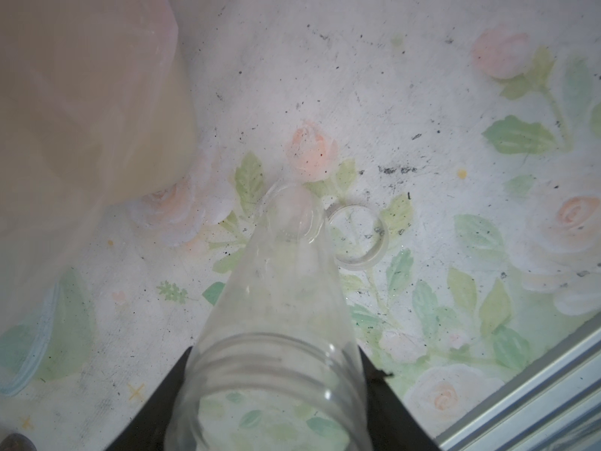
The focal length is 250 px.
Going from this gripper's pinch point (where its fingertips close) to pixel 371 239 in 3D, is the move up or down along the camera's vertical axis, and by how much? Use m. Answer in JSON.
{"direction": "up", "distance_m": 0.036}

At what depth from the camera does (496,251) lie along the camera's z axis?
246 mm

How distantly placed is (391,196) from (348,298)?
10.2cm

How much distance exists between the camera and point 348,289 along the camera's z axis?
0.257 meters

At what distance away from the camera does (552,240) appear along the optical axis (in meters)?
0.243

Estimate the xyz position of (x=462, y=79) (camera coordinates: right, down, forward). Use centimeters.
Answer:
(12.9, -11.1, 21.6)

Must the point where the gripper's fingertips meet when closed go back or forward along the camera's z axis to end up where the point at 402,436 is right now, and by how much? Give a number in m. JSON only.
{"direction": "back", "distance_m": 0.035}

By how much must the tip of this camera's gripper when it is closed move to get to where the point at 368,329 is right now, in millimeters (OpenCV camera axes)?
(77, 50, 170)

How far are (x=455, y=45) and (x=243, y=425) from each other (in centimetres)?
27.1

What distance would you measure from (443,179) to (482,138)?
4.1 cm

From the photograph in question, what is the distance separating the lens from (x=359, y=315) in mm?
263

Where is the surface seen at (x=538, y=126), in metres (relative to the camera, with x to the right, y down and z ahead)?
(0.190, -0.075, 0.223)

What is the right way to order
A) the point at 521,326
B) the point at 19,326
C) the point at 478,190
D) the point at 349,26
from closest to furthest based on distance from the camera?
the point at 349,26 < the point at 478,190 < the point at 521,326 < the point at 19,326

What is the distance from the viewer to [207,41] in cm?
21.3

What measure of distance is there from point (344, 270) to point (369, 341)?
0.076 meters

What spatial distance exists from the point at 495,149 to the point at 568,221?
0.281ft

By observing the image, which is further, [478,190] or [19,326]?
[19,326]

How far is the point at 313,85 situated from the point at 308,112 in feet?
0.068

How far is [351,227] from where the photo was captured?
0.801 feet

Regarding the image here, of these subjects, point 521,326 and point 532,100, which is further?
point 521,326

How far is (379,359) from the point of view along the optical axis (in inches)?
10.76

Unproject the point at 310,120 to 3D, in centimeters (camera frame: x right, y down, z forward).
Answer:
(0.8, -8.8, 22.5)

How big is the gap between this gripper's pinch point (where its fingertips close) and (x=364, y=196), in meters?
0.173

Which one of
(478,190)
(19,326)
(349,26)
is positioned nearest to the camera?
(349,26)

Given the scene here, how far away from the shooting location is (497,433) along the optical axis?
289mm

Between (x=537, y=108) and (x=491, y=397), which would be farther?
(x=491, y=397)

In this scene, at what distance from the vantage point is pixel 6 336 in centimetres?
28.6
